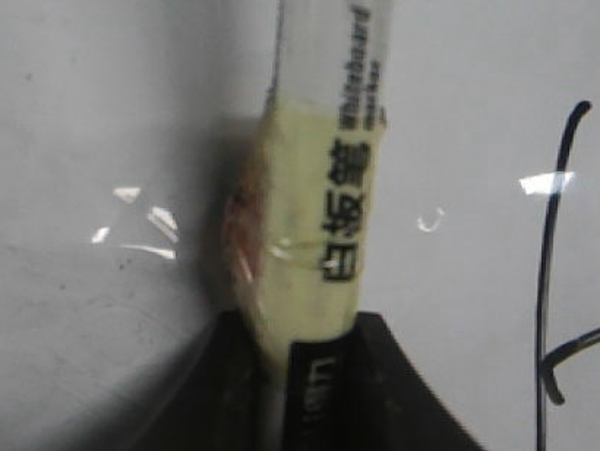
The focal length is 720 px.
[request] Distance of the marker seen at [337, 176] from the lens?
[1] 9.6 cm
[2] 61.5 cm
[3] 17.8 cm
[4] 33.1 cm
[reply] [1] 9.6 cm
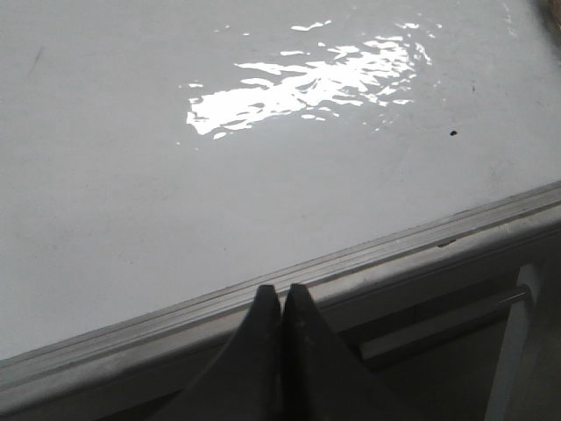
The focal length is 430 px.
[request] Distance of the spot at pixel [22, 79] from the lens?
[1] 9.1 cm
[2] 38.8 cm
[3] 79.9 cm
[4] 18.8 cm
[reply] [4] 18.8 cm
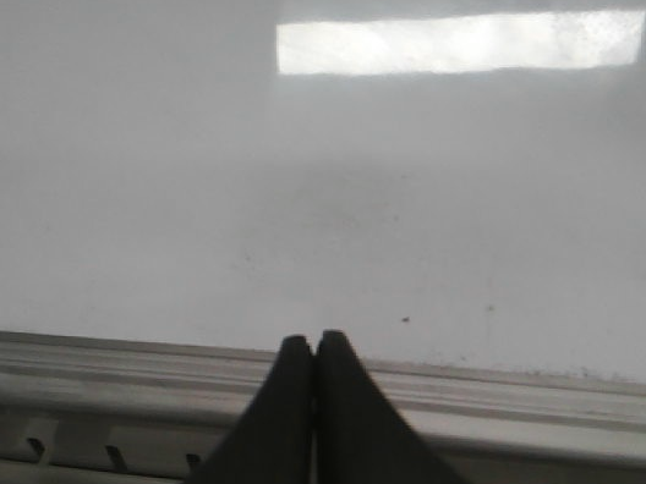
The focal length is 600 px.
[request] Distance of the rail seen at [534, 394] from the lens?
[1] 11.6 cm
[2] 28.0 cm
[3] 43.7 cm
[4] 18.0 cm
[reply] [4] 18.0 cm
